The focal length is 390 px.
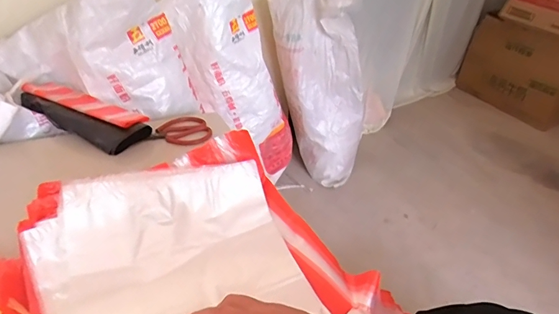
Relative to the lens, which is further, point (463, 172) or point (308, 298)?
point (463, 172)

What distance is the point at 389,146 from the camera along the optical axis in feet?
5.728

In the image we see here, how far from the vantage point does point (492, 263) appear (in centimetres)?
131.1

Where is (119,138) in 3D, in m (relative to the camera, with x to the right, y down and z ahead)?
(-0.341, -0.039, 0.842)

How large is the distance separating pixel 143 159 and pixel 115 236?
1.247 ft

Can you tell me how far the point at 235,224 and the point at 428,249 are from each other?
96.0 centimetres

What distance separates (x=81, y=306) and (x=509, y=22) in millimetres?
2221

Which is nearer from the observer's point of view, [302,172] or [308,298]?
[308,298]

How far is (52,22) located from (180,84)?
315 mm

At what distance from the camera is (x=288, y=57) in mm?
1326

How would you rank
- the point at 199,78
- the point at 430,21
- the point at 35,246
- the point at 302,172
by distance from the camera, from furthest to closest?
the point at 430,21 → the point at 302,172 → the point at 199,78 → the point at 35,246

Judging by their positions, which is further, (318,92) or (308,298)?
(318,92)

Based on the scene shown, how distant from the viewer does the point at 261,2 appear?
4.852ft

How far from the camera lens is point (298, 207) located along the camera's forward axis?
4.479 ft

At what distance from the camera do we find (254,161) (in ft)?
1.901

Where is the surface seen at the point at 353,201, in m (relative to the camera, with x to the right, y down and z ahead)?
(0.266, 0.161, 1.427)

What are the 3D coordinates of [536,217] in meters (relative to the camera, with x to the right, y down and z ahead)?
(1.004, 0.237, 1.543)

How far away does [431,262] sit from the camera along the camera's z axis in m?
1.254

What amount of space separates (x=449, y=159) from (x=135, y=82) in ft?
4.490

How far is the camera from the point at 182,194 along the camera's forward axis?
0.533 meters

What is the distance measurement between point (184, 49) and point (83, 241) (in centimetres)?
77.9

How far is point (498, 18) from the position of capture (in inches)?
79.83

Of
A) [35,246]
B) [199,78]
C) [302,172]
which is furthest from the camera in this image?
[302,172]
